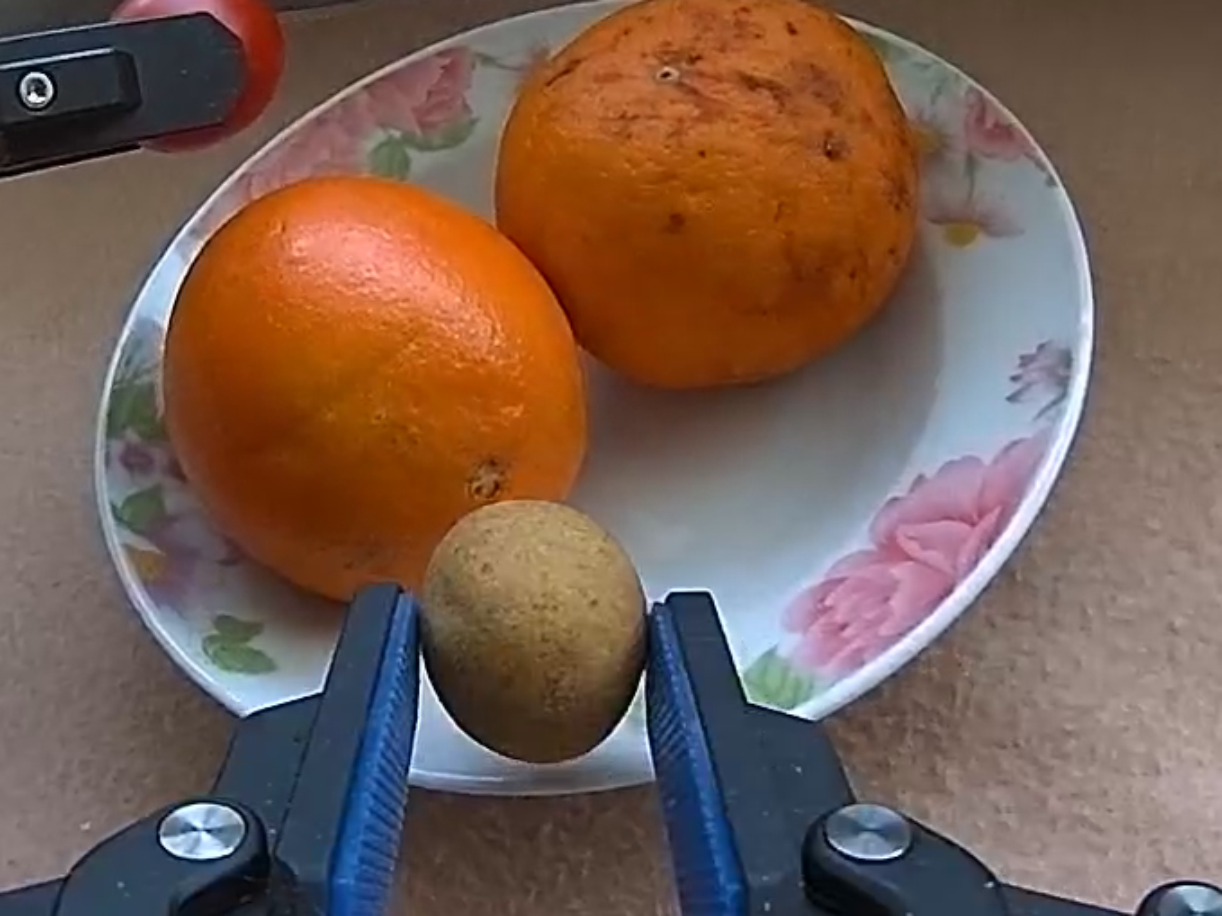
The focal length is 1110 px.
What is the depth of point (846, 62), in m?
0.173
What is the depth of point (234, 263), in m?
0.161
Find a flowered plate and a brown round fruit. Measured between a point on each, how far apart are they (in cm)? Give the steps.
Flowered plate: at (848, 499), depth ~ 16.5 cm
Brown round fruit: at (528, 589), depth ~ 11.4 cm
Offset across the image ~ 5.0 cm
Depth offset = 16.5 - 11.4 = 5.1 cm
Straight-line distance = sqrt(offset across the image**2 + depth offset**2) = sqrt(5.0**2 + 5.1**2) = 7.1 cm
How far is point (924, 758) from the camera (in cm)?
14.6
